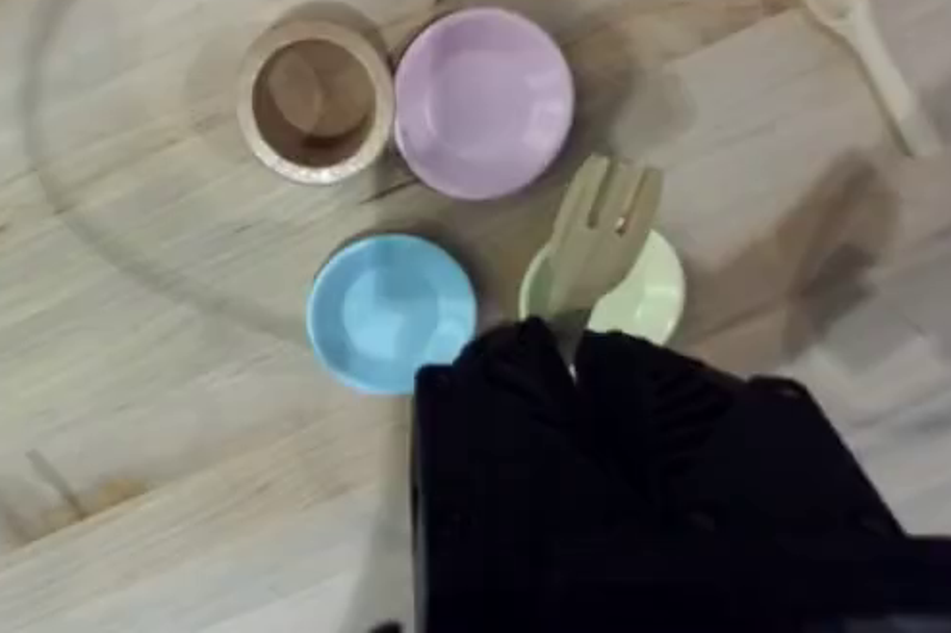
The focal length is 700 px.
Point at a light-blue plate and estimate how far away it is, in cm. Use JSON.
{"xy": [391, 303], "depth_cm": 33.0}
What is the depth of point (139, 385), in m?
0.34
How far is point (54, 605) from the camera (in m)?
0.37
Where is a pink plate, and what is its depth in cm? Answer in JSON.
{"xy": [486, 77], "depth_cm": 29.9}
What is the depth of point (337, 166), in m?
0.26
